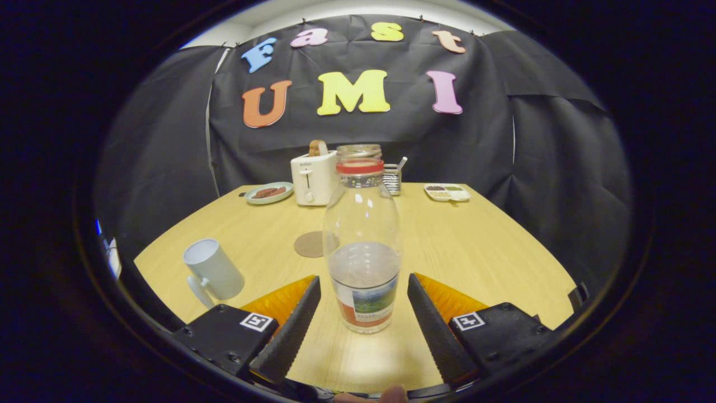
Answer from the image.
greater camera distance (pixel (x=455, y=99), pixel (x=500, y=178)):
pixel (x=500, y=178)
distance camera to pixel (x=287, y=134):
82 cm
far object pixel (x=419, y=241) vs pixel (x=370, y=289):
pixel (x=419, y=241)
